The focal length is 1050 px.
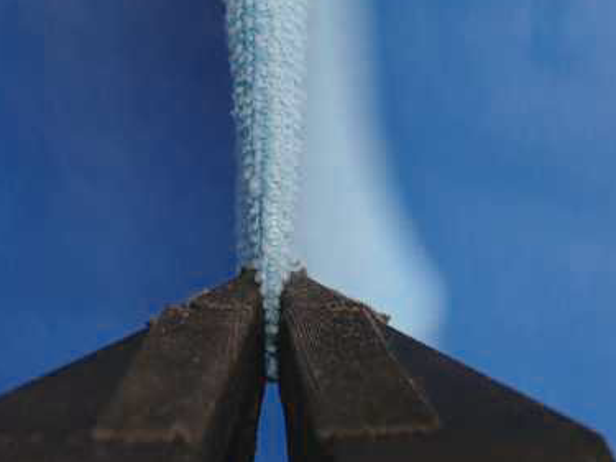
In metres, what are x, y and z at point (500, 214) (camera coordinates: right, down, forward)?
(0.054, -0.005, 0.299)

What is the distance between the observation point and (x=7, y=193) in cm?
31.2

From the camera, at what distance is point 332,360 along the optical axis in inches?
4.61

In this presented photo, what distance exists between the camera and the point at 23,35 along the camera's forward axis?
0.32 metres

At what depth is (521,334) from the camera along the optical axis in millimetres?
292

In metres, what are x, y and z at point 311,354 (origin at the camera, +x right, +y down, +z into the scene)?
(0.000, 0.014, 0.119)

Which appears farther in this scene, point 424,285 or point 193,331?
point 424,285

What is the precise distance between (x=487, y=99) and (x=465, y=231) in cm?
3.9

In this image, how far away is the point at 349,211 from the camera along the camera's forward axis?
11.68 inches

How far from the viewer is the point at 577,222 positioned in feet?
0.97

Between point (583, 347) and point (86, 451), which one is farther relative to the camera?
point (583, 347)

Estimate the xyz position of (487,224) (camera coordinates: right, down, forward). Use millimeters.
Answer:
(51, -2, 299)

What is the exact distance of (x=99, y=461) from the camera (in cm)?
8.9

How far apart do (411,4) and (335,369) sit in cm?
21.6

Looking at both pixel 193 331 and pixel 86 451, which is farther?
pixel 193 331

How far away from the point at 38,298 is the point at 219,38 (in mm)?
95

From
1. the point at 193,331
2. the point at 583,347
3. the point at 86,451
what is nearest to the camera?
the point at 86,451

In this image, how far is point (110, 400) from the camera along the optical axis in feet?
0.33

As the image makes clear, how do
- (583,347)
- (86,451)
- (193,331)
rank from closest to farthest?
(86,451)
(193,331)
(583,347)

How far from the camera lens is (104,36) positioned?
0.32m

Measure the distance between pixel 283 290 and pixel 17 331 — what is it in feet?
0.57

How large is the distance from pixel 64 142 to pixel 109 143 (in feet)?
0.04

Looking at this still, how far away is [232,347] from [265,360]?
0.108ft
